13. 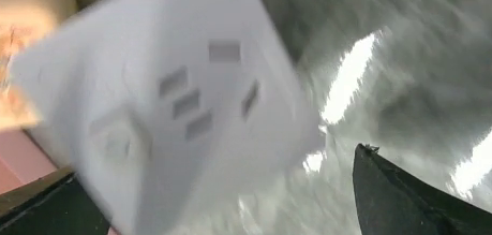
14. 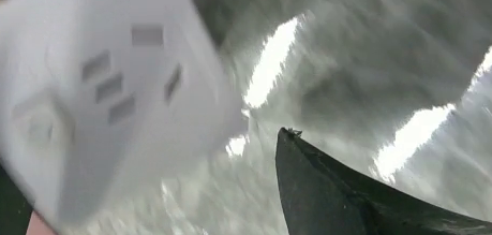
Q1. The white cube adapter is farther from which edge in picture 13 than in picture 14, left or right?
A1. left

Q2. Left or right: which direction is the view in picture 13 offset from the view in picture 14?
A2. left

